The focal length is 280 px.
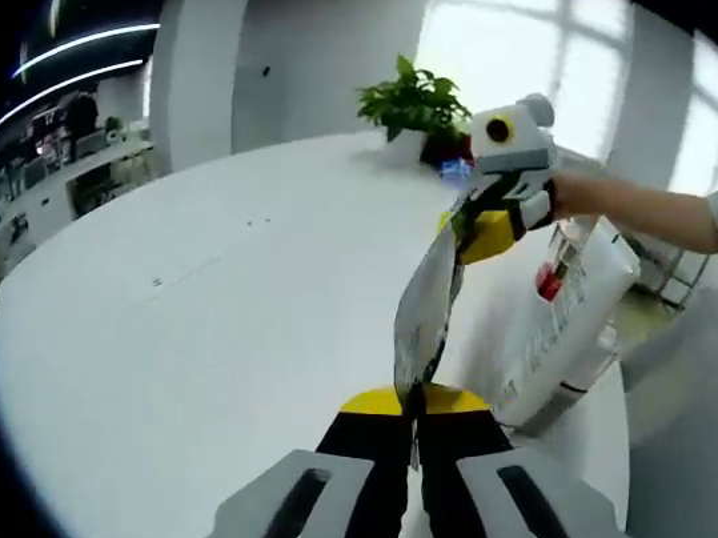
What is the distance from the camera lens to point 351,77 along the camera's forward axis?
2033 millimetres

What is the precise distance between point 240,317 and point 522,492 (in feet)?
0.990

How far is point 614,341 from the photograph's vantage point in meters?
0.119

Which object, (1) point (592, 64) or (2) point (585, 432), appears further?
(1) point (592, 64)

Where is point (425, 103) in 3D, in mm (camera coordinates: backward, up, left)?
(-765, 526, -193)

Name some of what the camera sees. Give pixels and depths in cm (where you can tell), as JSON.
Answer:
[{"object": "potted green plant", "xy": [410, 101], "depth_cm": 77.5}, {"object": "white bottle", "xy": [557, 336], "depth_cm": 11.7}, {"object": "flat silver pouch", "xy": [424, 302]}, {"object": "white table", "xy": [191, 321], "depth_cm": 27.8}]

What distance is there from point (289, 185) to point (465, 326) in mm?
524

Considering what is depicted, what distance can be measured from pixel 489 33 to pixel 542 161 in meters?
2.203

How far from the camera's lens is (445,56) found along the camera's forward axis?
1.653 metres

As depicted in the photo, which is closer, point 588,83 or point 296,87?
point 588,83

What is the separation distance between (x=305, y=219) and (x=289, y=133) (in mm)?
2474

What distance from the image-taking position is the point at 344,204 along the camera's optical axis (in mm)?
566

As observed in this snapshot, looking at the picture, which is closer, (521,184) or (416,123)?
(521,184)

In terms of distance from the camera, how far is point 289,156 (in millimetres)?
906

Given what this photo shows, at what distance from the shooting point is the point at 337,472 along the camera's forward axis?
0.188 feet

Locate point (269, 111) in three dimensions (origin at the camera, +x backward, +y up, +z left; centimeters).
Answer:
(-249.8, 160.0, 98.5)

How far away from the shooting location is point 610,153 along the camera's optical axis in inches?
52.62

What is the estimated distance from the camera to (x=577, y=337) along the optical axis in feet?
0.343
